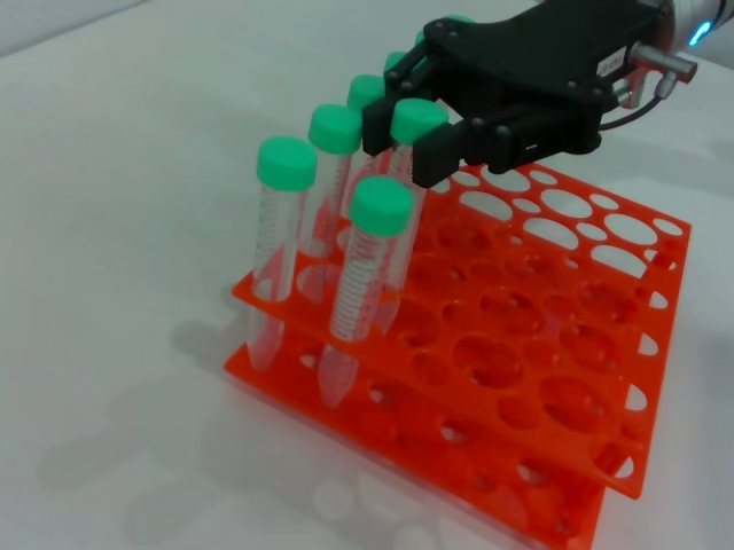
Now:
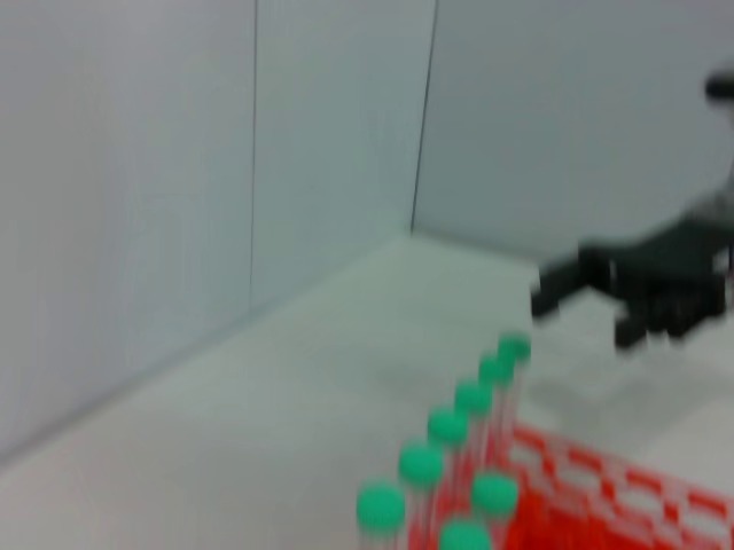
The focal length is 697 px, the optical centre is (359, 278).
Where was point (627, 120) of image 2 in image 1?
out of view
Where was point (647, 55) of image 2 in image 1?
out of view
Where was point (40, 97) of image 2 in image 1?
out of view
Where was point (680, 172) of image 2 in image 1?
out of view
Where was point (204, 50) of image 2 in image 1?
out of view
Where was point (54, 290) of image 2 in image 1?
out of view
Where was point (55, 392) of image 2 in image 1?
out of view
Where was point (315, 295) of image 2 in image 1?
out of view
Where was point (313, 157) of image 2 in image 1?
out of view
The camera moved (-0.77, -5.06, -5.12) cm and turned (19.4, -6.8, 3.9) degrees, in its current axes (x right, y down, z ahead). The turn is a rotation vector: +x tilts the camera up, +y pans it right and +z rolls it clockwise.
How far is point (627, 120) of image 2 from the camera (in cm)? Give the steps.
In image 1: out of view, so can't triangulate
Depth by eye: about 85.8 cm
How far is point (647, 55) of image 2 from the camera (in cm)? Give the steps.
In image 1: out of view, so can't triangulate
Depth by eye: about 82.8 cm
